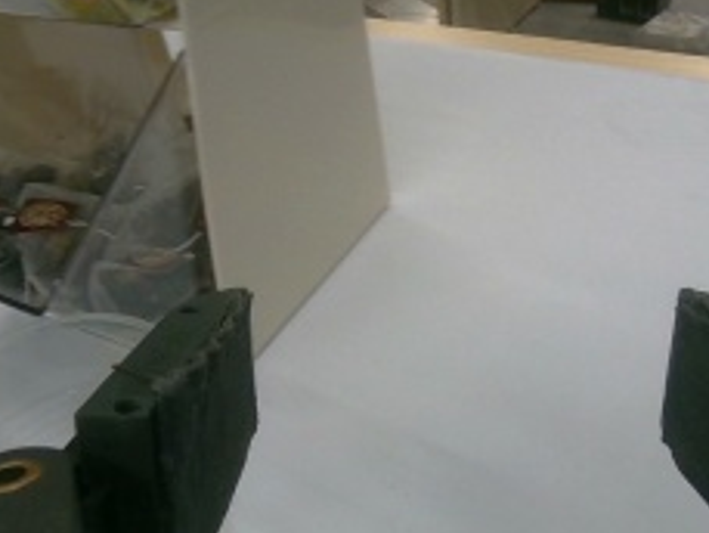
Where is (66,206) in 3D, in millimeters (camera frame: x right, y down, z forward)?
(-106, -22, 257)

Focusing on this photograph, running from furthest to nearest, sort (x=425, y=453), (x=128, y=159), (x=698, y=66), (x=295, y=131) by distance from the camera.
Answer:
1. (x=698, y=66)
2. (x=295, y=131)
3. (x=425, y=453)
4. (x=128, y=159)

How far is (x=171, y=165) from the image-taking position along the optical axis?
8.69 inches

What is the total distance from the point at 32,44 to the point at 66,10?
0.299ft

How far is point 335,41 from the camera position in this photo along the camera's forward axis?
262 mm

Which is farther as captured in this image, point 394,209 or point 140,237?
point 394,209

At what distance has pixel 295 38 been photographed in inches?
9.53

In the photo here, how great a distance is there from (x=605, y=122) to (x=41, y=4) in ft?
0.92

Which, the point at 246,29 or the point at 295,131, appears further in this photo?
the point at 295,131

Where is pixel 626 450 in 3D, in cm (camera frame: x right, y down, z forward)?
(9.0, 6.1, 21.5)

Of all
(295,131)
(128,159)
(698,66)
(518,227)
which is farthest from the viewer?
(698,66)

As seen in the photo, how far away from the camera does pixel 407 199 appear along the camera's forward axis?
0.34 metres

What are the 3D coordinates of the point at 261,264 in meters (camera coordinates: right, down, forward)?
(-0.034, 0.000, 0.257)

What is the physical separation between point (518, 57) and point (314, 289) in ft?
0.79

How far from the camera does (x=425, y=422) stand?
235 millimetres

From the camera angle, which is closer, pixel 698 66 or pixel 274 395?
pixel 274 395

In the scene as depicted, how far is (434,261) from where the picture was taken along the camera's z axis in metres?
0.30

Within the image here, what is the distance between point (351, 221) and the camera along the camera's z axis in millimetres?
305

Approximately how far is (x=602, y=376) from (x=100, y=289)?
175 millimetres

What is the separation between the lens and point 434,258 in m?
0.30

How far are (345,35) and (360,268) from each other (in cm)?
9.8

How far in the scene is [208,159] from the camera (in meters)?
0.22
